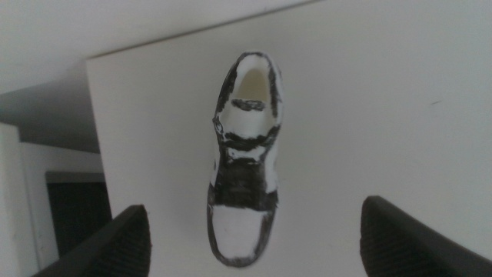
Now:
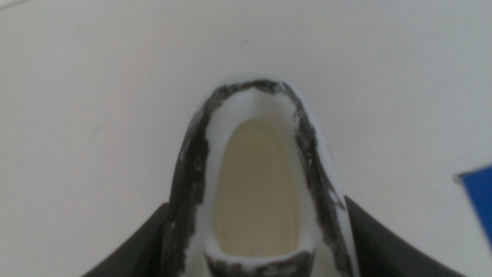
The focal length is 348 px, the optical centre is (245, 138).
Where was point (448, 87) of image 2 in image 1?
out of view
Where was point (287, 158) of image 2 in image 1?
moved
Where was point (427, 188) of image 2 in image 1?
out of view
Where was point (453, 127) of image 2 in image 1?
out of view
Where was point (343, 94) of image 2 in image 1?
out of view
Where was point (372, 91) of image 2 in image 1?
out of view
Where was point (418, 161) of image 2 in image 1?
out of view
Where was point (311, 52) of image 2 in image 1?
out of view
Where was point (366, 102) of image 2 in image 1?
out of view
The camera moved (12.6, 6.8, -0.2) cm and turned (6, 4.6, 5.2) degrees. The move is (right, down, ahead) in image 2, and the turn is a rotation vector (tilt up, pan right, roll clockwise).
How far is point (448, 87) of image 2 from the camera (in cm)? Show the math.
Match in image 1: out of view, so can't triangulate
Estimated depth ≈ 29.9 cm
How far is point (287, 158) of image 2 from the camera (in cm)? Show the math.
Match in image 1: it moved, so can't triangulate
Estimated depth ≈ 11.8 cm
